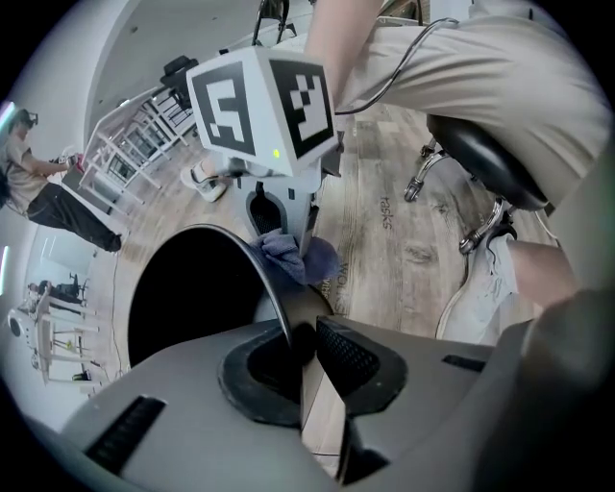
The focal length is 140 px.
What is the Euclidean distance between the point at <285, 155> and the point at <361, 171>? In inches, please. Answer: 17.5 inches.
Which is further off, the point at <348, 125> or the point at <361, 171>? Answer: The point at <348, 125>.
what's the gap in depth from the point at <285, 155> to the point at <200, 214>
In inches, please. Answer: 18.2 inches.
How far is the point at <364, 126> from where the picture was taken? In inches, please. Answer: 21.2 inches.
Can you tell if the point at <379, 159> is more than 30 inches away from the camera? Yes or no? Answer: No.
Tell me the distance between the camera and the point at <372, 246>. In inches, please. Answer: 12.7 inches.
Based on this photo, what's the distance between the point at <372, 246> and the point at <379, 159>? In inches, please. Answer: 13.3 inches.
